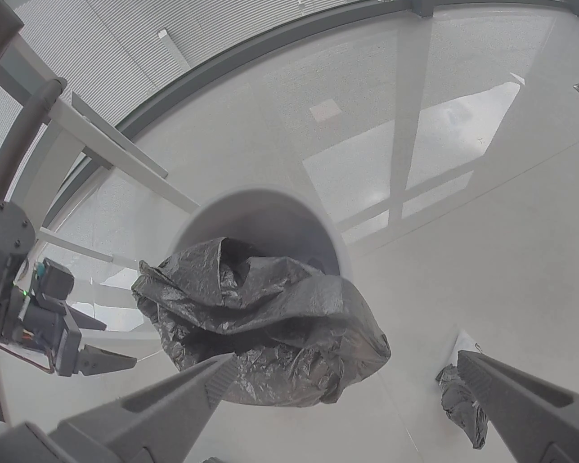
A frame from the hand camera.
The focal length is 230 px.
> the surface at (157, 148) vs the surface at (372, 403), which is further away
surface at (157, 148)
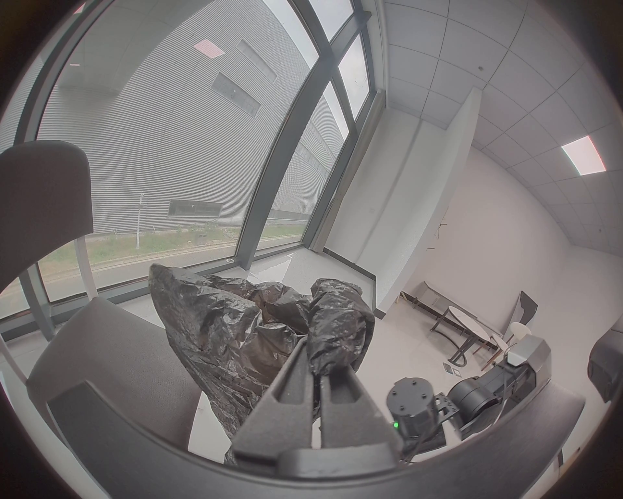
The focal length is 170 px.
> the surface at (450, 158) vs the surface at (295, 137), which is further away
surface at (450, 158)
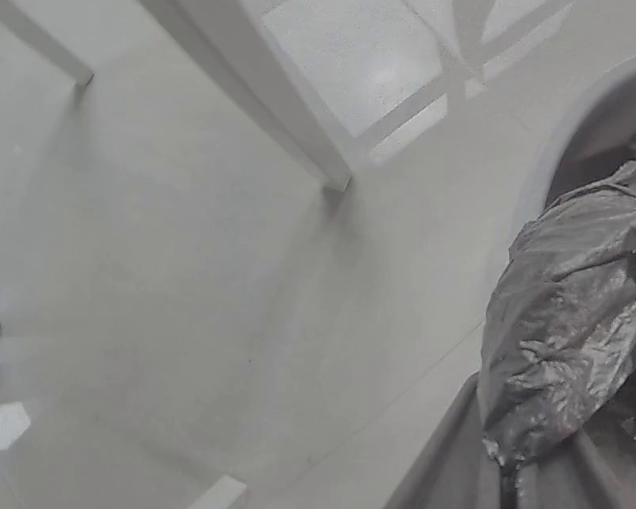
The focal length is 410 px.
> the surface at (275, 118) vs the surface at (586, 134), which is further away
surface at (275, 118)
